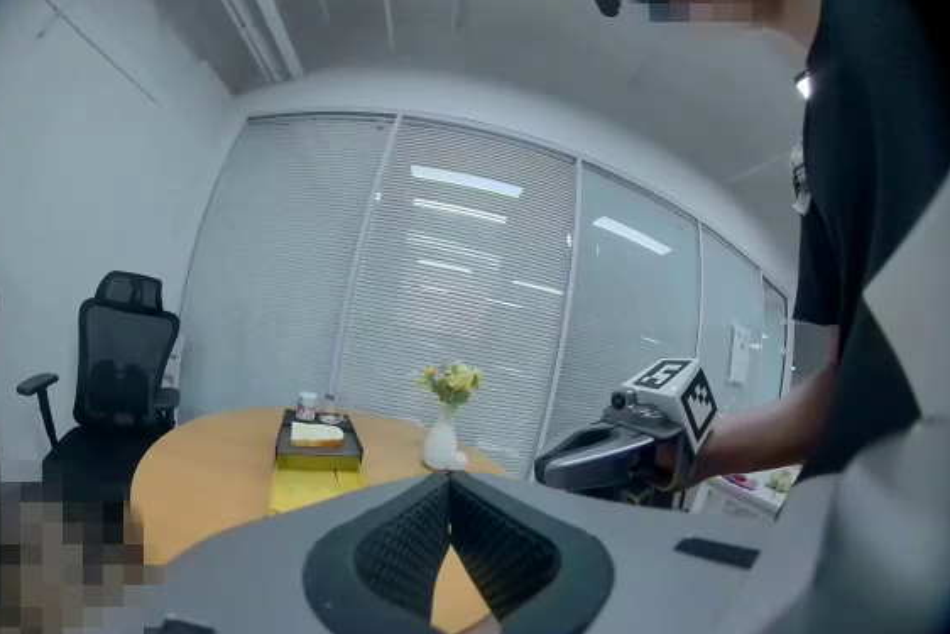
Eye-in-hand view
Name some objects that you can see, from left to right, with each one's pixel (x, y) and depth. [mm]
- yellow box: [293, 487], 458 mm
- bread slice: [301, 433], 575 mm
- small white jar: [306, 401], 679 mm
- black tray: [352, 447], 612 mm
- white vase: [440, 452], 714 mm
- yellow flower bouquet: [453, 384], 753 mm

